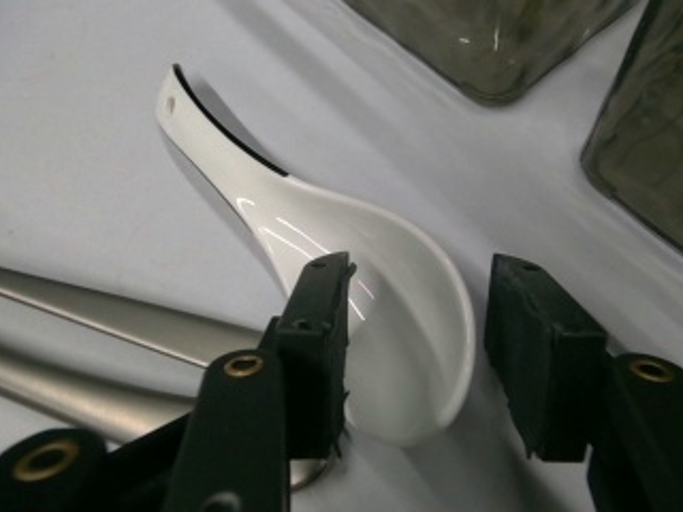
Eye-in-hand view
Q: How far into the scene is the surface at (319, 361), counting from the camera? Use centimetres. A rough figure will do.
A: About 7 cm.
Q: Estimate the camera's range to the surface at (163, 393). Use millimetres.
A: Close to 114 mm.
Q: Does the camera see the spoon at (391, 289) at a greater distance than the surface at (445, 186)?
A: Nope
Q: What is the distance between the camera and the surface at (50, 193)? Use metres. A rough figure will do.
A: 0.15 m from the camera.
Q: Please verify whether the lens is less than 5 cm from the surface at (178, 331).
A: Nope
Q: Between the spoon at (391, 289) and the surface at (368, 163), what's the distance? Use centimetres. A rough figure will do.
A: Looks like 5 cm.
